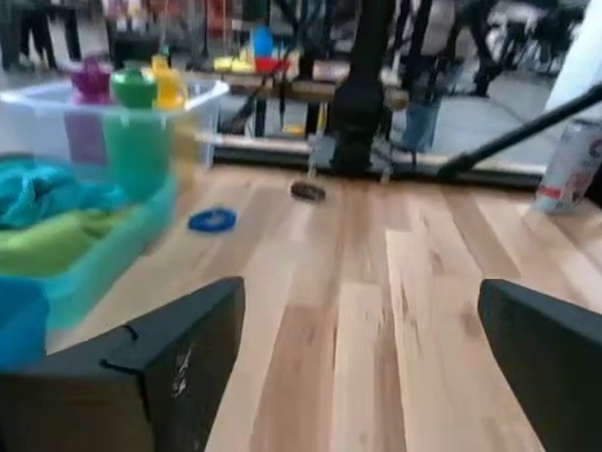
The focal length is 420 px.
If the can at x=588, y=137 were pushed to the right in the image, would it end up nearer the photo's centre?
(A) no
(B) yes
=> (A)
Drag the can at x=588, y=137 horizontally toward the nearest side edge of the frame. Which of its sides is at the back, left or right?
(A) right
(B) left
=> (B)
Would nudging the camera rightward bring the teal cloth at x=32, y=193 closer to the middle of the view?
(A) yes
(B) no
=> (B)
